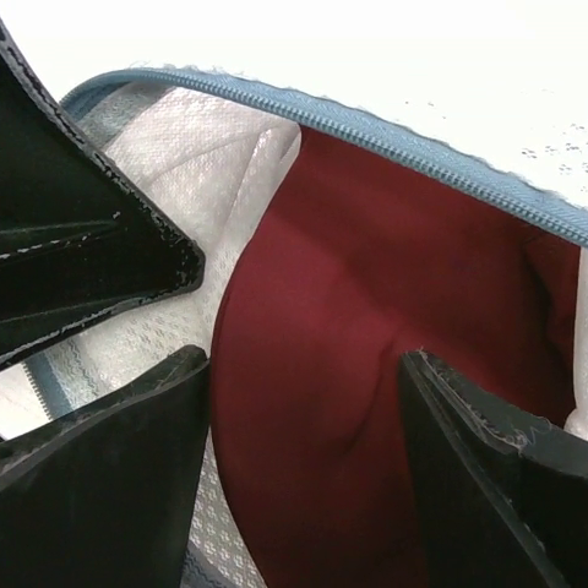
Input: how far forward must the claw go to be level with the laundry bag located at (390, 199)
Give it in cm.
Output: I'd say 3.8 cm.
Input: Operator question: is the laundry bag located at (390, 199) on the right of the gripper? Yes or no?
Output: yes
